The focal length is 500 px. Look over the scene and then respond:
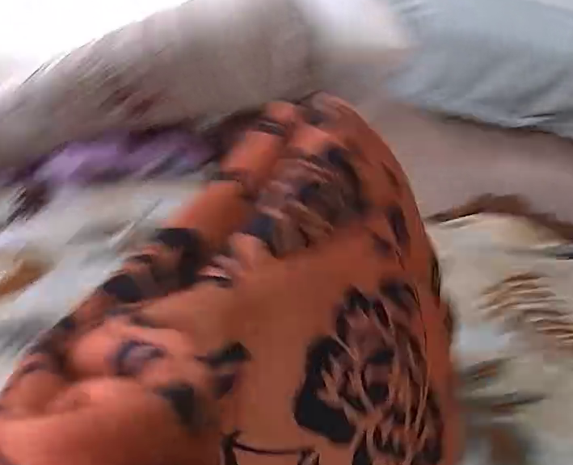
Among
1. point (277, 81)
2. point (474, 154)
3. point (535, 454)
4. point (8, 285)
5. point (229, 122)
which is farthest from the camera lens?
point (229, 122)

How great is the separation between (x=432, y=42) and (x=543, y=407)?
0.39 metres

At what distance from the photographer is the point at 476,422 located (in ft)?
1.13

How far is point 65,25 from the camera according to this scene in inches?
35.70

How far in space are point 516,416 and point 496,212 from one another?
1.044 ft

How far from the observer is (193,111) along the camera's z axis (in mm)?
581

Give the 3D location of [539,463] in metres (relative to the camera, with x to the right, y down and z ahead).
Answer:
(0.199, 0.152, 0.309)

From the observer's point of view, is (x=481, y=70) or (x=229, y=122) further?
(x=229, y=122)

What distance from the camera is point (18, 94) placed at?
0.52 metres

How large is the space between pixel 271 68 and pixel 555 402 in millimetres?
423

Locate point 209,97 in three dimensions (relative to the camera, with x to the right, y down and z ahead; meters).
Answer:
(-0.080, -0.158, 0.557)

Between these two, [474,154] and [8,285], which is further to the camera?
[474,154]

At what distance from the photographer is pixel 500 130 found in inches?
24.03

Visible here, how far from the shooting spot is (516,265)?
54.4 centimetres

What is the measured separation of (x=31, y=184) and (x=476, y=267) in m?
0.59

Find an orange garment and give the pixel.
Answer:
[237,358]

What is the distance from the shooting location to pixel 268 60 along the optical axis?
51.7 centimetres

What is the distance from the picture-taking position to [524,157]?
607 millimetres
